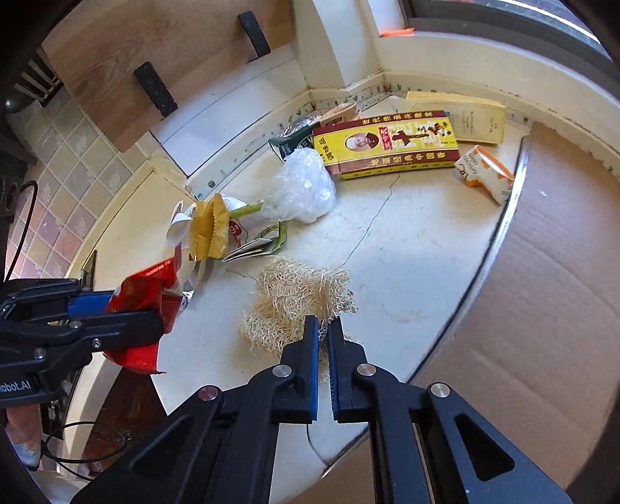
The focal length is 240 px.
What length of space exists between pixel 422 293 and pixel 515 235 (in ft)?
0.288

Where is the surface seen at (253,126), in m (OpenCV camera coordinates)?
(-0.100, -0.211, 0.311)

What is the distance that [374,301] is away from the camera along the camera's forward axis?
156mm

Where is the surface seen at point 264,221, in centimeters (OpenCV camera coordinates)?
(-4.7, -3.7, 20.1)

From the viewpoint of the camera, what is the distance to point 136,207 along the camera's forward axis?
450mm

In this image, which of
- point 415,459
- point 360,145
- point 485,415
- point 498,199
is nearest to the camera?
point 415,459

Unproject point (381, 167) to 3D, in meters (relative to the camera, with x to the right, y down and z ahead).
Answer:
(0.056, -0.088, 0.198)

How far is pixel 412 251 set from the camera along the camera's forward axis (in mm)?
165

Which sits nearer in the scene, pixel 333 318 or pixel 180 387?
pixel 333 318

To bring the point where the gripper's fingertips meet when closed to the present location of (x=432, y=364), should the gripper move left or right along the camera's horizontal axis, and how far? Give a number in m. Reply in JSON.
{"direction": "right", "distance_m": 0.063}

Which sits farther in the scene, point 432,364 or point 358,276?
point 358,276

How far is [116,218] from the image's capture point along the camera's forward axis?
1.698ft

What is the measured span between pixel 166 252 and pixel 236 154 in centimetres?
17.3

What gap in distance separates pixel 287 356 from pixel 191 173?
31.0 centimetres

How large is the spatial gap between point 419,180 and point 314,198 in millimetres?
100

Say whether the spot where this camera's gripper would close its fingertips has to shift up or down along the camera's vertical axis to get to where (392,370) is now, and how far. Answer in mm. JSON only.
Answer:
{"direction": "down", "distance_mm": 26}

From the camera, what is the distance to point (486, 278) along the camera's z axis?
0.417ft

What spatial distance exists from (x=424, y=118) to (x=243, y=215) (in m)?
0.190

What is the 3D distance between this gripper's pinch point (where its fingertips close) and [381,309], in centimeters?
4.6

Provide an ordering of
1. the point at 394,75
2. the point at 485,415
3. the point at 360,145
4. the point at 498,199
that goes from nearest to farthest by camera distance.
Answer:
the point at 485,415
the point at 498,199
the point at 360,145
the point at 394,75

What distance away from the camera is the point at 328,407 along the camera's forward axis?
0.129 m

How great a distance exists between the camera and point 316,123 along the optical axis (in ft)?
0.716

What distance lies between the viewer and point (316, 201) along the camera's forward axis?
191mm

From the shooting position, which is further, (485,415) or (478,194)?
(478,194)

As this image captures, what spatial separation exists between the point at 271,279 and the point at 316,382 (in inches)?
3.44

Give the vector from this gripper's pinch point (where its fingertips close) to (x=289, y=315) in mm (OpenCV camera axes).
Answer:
(-19, -7, 10)

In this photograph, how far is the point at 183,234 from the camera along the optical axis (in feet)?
0.789
